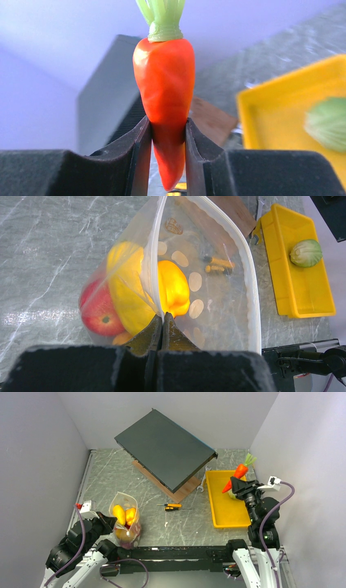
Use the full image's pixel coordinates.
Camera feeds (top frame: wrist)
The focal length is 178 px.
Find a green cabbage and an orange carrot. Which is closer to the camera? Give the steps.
Green cabbage: at (328, 128), depth ≈ 30.0 cm
Orange carrot: at (165, 82), depth ≈ 10.0 cm
Compare the depths: 10.0 < 30.0
Answer: orange carrot
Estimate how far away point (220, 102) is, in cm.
58.6
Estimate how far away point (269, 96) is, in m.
0.464
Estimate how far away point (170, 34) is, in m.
0.096
